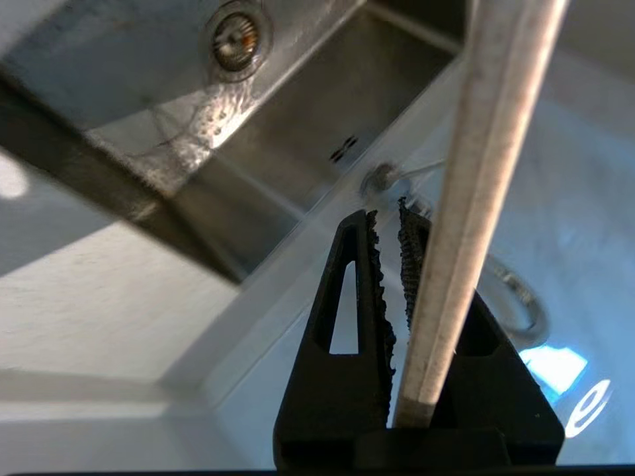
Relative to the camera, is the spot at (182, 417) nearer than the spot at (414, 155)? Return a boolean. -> True
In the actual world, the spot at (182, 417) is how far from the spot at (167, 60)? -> They're about 461 mm apart.
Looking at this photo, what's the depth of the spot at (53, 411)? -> 401 mm from the camera.
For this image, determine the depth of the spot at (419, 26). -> Looks like 716 mm.
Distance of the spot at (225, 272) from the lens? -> It's 575 mm away.
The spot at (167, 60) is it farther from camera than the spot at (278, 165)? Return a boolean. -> False
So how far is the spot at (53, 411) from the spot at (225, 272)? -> That's roughly 238 mm.
